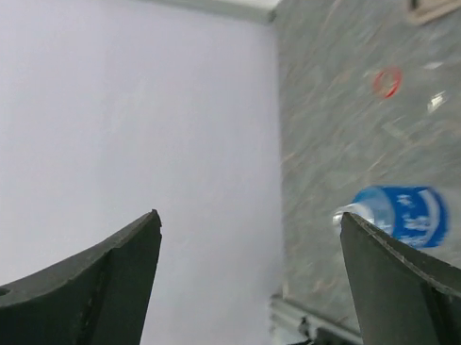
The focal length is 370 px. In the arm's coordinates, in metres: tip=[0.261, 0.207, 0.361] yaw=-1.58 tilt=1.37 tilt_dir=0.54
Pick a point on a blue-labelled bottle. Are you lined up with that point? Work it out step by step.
Blue-labelled bottle: at (423, 216)
Going straight down, the gripper lands: right of the image
Error right in the image: about -0.104 m
Error up in the image: about -0.001 m
Image right, in the arm's axes = (cos(yaw), sin(yaw)) = (cos(-1.58), sin(-1.58)) = (-0.009, -1.000)
Image up, in the arm's axes = (-sin(yaw), cos(yaw)) = (1.000, -0.009)
Move = error right * image right + error up * image up = -0.104 * (-0.009, -1.000) + (-0.001) * (1.000, -0.009) = (0.000, 0.104) m
Target = tip + move = (0.261, 0.207) + (0.000, 0.104) = (0.261, 0.311) m
Distance to move = sqrt(0.000^2 + 0.104^2) = 0.104 m
Lined up (within 0.02 m)? 0.104 >= 0.02, so no
